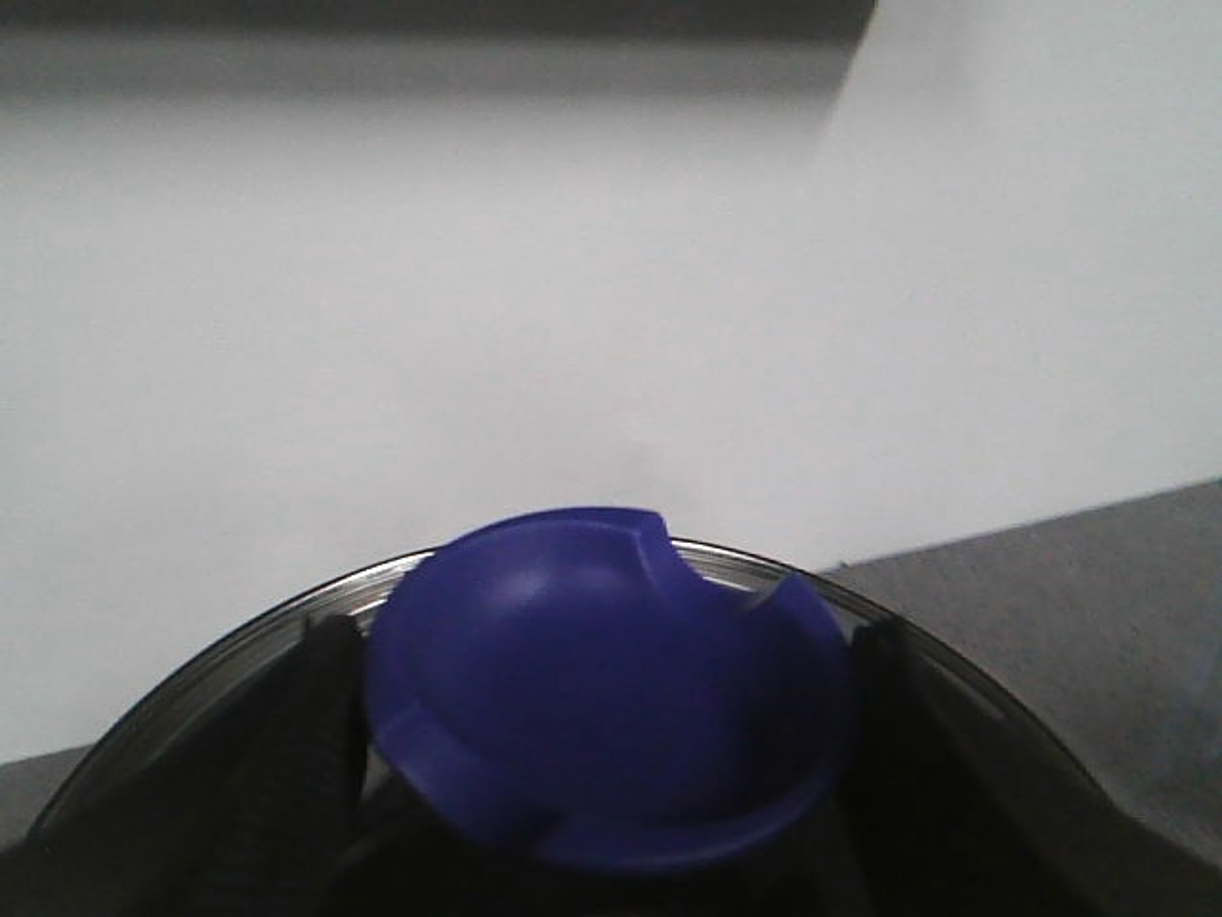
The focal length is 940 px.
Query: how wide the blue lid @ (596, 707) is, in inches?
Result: Maybe 2 inches.
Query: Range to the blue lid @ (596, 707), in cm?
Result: It's 12 centimetres away.
